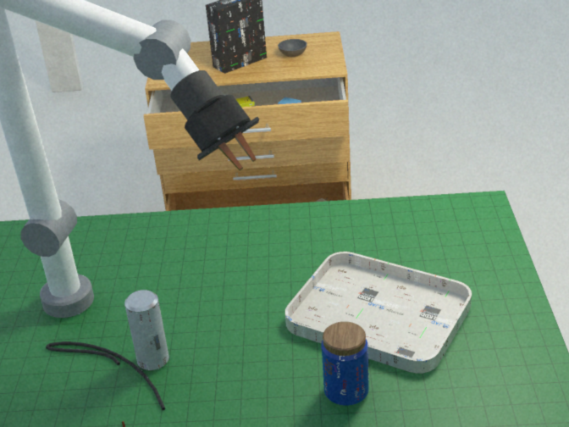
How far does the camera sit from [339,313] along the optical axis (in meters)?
1.561

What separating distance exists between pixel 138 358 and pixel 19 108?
0.444 meters

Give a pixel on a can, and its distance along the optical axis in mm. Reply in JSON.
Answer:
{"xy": [146, 329], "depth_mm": 1423}

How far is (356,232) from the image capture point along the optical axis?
176.4 cm

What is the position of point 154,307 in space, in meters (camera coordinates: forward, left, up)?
(1.412, 0.205, -0.148)

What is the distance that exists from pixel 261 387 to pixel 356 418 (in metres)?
0.164

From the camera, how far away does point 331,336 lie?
1.340 metres

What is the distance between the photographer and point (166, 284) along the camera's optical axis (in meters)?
1.667

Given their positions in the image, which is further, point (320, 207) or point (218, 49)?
point (218, 49)

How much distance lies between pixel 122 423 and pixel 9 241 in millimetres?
603

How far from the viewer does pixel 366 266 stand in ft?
5.445

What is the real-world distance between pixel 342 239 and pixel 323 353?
43.4cm

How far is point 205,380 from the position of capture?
1449 mm

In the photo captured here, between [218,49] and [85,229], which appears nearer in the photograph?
[85,229]

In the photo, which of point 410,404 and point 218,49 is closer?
point 410,404

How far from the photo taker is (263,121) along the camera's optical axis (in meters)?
2.519

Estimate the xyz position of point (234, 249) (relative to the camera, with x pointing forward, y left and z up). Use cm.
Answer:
(174.4, 9.8, -7.0)

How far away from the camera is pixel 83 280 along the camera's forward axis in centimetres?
163.5

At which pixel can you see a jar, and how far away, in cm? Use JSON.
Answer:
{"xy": [345, 363], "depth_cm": 132.6}

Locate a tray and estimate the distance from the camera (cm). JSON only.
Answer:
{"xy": [384, 307], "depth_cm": 156.4}
